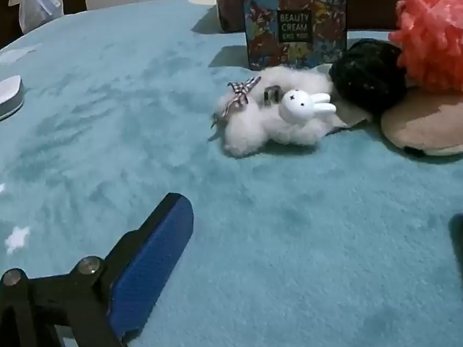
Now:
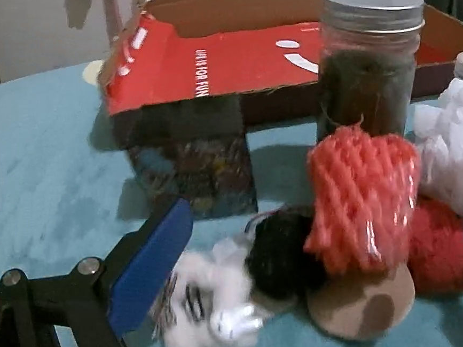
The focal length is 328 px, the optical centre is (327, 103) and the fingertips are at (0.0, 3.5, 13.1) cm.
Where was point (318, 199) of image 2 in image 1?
[405, 10]
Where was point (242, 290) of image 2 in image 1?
[322, 86]
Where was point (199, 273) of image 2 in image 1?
[283, 77]
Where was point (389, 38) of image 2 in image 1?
out of view
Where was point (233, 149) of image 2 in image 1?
out of view
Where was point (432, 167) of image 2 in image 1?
out of view
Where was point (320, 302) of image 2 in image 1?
[394, 116]
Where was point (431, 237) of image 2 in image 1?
out of view
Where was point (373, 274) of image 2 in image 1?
[450, 86]
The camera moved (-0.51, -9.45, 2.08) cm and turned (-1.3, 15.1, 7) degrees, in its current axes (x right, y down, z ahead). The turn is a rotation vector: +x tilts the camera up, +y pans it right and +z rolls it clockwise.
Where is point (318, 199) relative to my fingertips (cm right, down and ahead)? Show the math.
In image 1: (405, 10)
Lens distortion: small
With the camera's turn undone = (405, 10) rotated by (1.3, -15.1, -7) degrees = (305, 1)
Parallax in y = 1 - 199 = -198 px
Pixels from centre = 1 - 103 = -102 px
Depth = (focal length · move down - pixels from centre · move ahead) / parallax = (328 · (-9.45) - (-102) · 2.08) / (-198) = (-3099.6 - (-212.16)) / (-198) = -2887.44 / (-198) = 14.6 cm
Right of the camera = (x - centre x) · depth / focal length = (318 - 327) · 14.6 / 328 = -0.4 cm
Down from the camera = (y - centre y) · depth / focal length = (199 - 103) · 14.6 / 328 = 4.3 cm
Offset = (right, down, depth) - fingertips = (-0.4, 4.3, 14.6) - (0.0, 3.5, 13.1) = (-0.4, 0.8, 1.5) cm
If I closed now, would that point be between the fingertips? maybe
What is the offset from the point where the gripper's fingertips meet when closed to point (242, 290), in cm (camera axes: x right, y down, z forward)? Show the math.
In image 1: (322, 86)
Lens distortion: too large to triangulate
Depth ≈ 13.0 cm
Right of the camera ≈ -3.9 cm
Down from the camera ≈ 8.7 cm
Offset = (right, down, depth) - fingertips = (-3.9, 8.7, 13.0) - (0.0, 3.5, 13.1) = (-3.9, 5.2, -0.1) cm
If I closed now, would that point be between the fingertips? no
